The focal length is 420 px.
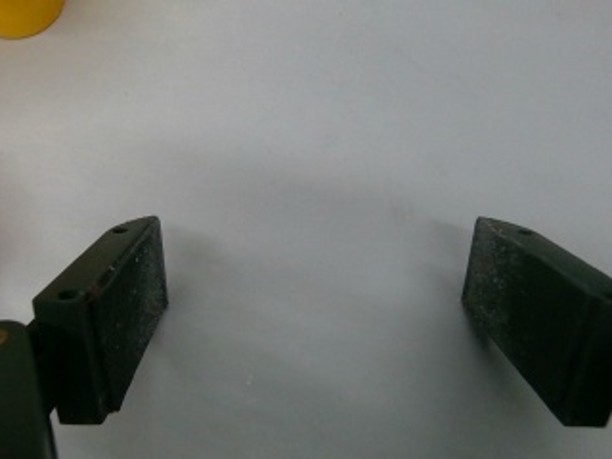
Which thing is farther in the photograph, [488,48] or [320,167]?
[488,48]

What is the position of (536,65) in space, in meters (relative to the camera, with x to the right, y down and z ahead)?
(0.079, -0.056, 0.147)

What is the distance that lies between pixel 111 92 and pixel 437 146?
104 mm

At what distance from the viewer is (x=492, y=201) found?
0.120m

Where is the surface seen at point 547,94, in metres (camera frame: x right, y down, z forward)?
(0.080, -0.045, 0.141)

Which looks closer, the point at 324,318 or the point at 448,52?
the point at 324,318

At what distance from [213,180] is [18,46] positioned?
91 millimetres

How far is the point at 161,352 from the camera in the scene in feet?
0.312

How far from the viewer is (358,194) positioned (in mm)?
119

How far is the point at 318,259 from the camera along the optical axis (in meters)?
0.109

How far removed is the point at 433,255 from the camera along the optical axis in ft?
0.366

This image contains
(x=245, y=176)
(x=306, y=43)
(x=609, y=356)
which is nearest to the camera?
(x=609, y=356)

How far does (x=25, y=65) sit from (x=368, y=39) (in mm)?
118

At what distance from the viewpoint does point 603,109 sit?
140mm

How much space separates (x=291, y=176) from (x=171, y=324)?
5.2 cm

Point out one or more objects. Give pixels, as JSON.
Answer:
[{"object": "bowl", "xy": [20, 16]}]

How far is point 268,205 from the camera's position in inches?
4.53

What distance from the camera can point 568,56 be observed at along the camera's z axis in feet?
0.493
